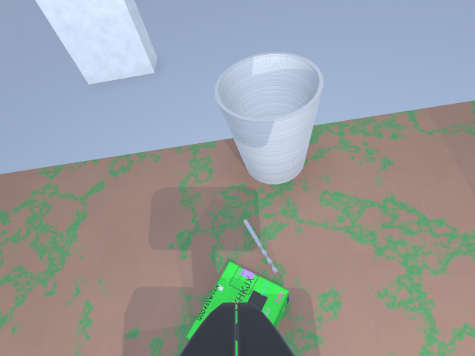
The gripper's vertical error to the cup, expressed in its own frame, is 4 inches up.
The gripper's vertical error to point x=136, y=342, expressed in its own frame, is 3 inches down.
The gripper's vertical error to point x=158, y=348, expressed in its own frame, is 3 inches down.
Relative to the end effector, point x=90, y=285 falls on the left.
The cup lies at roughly 12 inches from the camera.
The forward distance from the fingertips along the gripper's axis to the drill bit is 5 inches.
